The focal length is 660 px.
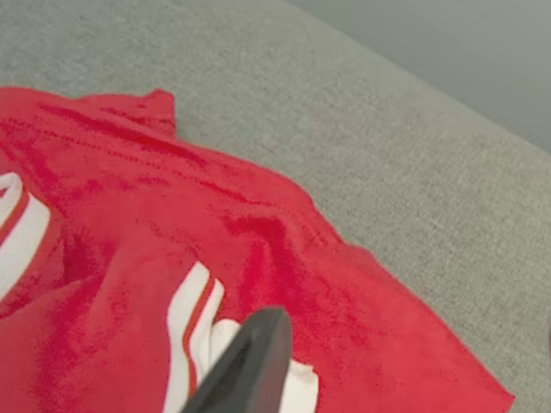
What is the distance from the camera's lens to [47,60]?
34.3cm

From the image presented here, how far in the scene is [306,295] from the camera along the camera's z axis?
0.26 m

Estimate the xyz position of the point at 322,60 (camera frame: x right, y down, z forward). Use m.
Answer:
(0.028, -0.083, 0.387)

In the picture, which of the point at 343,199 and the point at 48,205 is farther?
the point at 343,199

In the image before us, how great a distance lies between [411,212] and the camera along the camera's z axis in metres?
0.31

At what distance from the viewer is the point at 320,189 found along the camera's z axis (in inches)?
12.36

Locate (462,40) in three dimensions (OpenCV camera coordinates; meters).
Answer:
(0.162, -0.144, 0.565)

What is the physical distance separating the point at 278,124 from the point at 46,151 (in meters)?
0.11

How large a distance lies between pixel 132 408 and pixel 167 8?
0.26 meters

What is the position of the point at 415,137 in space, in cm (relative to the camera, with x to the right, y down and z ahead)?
(7.6, -3.7, 35.4)

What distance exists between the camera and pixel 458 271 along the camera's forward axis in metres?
0.29

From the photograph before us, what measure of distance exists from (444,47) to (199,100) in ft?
1.04

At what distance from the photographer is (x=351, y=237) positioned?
0.30m

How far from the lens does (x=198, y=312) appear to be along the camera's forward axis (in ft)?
0.75

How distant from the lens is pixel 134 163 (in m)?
0.29

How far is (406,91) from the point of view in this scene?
0.39 metres

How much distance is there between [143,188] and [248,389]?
199 millimetres

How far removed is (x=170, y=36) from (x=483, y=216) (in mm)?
190

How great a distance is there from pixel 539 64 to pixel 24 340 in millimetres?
469
